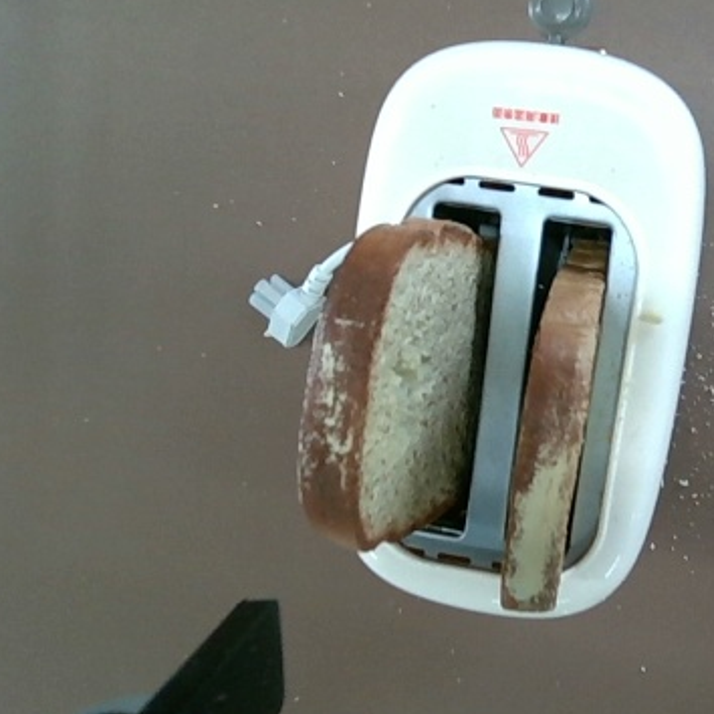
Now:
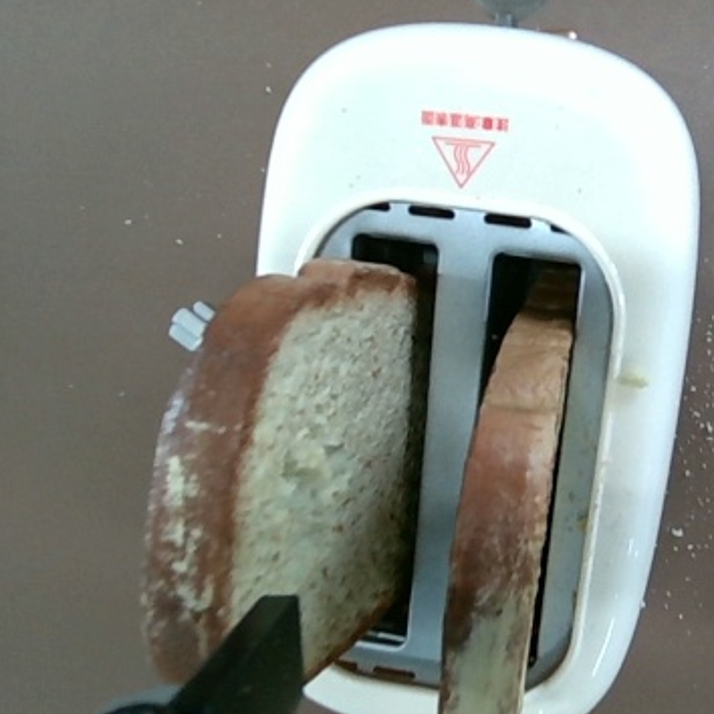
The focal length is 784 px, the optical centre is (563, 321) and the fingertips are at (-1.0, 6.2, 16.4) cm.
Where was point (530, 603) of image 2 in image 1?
[576, 461]
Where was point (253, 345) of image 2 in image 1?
[382, 267]
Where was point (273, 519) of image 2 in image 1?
[388, 399]
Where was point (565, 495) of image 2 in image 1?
[596, 409]
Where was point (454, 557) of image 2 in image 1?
[523, 422]
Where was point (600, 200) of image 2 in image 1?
[628, 178]
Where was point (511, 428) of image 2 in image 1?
[564, 334]
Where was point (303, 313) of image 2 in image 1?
[413, 249]
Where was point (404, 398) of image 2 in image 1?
[470, 333]
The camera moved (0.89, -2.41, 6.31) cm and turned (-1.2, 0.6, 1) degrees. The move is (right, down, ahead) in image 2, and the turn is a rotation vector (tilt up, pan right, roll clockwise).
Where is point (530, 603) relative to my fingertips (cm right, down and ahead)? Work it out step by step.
Match in image 1: (576, 461)
Lens distortion: small
With the camera's turn undone = (576, 461) rotated by (1.2, -0.6, -1) degrees = (570, 444)
Disparity in y = 444 - 603 = -159 px
Pixels from centre = 444 - 321 = 123 px
Depth = (focal length · move down - pixels from centre · move ahead) / disparity = (784 · (-2.41) - 123 · 6.31) / (-159) = (-1889.44 - 776.13) / (-159) = -2665.57 / (-159) = 16.8 cm
Right of the camera = (x - centre x) · depth / focal length = (530 - 563) · 16.8 / 784 = -0.7 cm
Down from the camera = (y - centre y) · depth / focal length = (603 - 321) · 16.8 / 784 = 6.0 cm
From the fingertips = (right, down, depth) - fingertips = (-0.7, 6.0, 16.8) - (-1.0, 6.2, 16.4) = (0.3, -0.2, 0.4) cm
Between the fingers? yes
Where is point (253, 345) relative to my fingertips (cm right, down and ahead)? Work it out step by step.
Match in image 1: (382, 267)
Lens distortion: small
With the camera's turn undone = (382, 267) rotated by (1.2, -0.6, -1) degrees = (372, 254)
Disparity in x = 372 - 253 = 119 px
Pixels from centre = 372 - 563 = -191 px
Depth = (focal length · move right - pixels from centre · move ahead) / disparity = (784 · 0.89 - (-191) · 6.31) / 119 = (697.76 - (-1205.21)) / 119 = 1902.97 / 119 = 16.0 cm
Right of the camera = (x - centre x) · depth / focal length = (253 - 563) · 16.0 / 784 = -6.3 cm
Down from the camera = (y - centre y) · depth / focal length = (345 - 321) · 16.0 / 784 = 0.5 cm
From the fingertips = (right, down, depth) - fingertips = (-6.3, 0.5, 16.0) - (-1.0, 6.2, 16.4) = (-5.3, -5.7, -0.4) cm
Between the fingers? no
